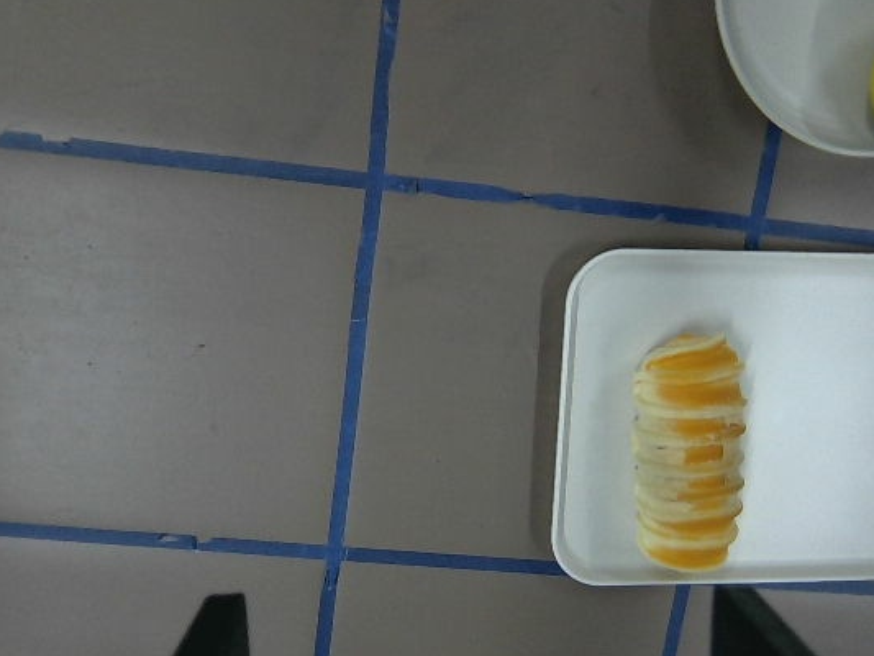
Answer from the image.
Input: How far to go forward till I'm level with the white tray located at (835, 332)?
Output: 33 centimetres.
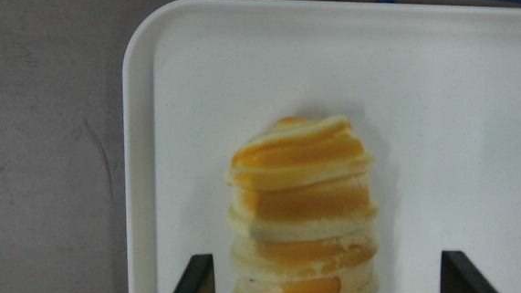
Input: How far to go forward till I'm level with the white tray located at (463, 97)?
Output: 6 centimetres.
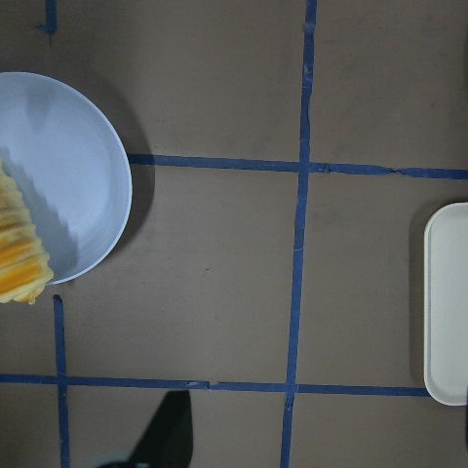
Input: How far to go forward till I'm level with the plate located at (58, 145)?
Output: 29 centimetres.
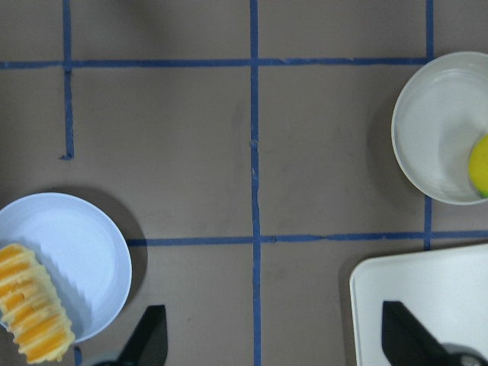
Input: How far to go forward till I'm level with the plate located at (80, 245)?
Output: 31 centimetres.
